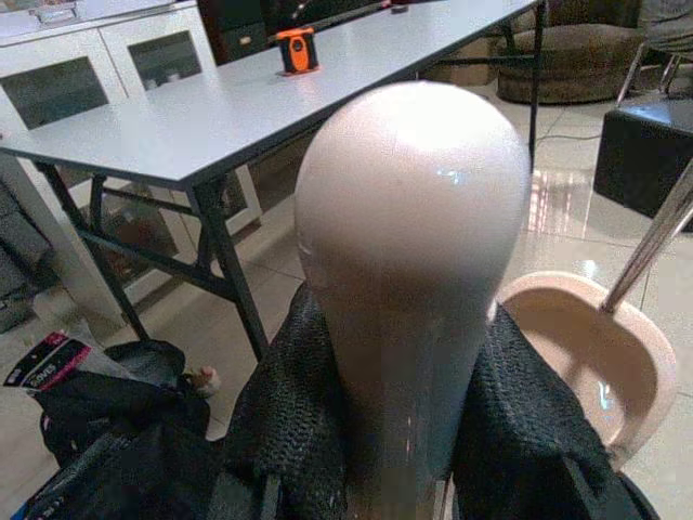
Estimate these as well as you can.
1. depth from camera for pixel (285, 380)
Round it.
0.06 metres.
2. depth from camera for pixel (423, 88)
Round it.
0.06 metres.
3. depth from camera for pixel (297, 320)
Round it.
0.07 metres.
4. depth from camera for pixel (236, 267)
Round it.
0.66 metres.
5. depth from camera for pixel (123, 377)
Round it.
0.84 metres.
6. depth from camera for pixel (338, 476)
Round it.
0.06 metres.
